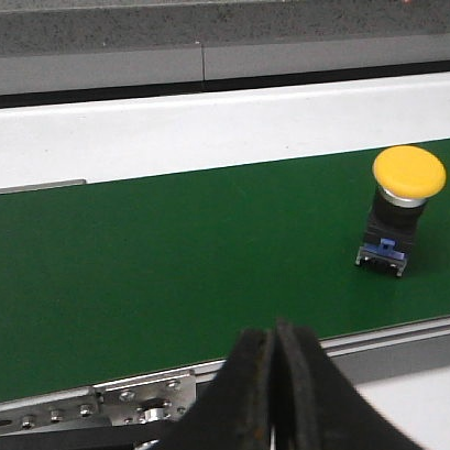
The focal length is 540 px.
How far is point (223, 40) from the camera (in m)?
0.508
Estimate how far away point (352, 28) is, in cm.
52.5
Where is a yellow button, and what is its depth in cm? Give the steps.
Position in the image: (408, 171)
Edges: (373, 172), (445, 172)
Apparent size = 445 − 373 = 72 px
Actual size ≈ 3.6 cm
Depth = focal length × actual size ÷ apparent size = 540 × 3.6 ÷ 72 = 27.0 cm
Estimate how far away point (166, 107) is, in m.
0.533
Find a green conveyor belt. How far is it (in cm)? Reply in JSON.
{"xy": [96, 283], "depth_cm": 32.0}
